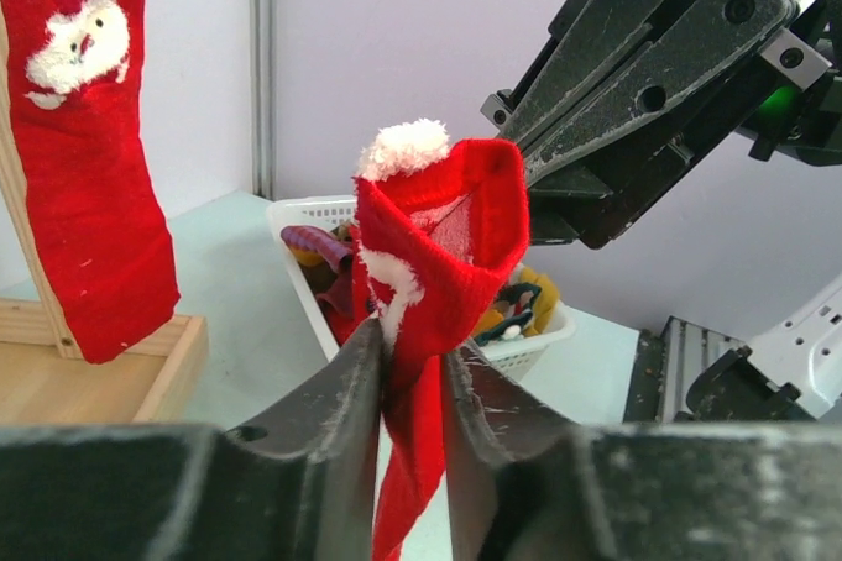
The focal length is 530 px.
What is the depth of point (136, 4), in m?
0.26
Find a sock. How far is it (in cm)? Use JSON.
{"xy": [73, 8], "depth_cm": 21.6}
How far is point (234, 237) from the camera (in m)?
0.81
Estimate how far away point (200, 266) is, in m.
0.73
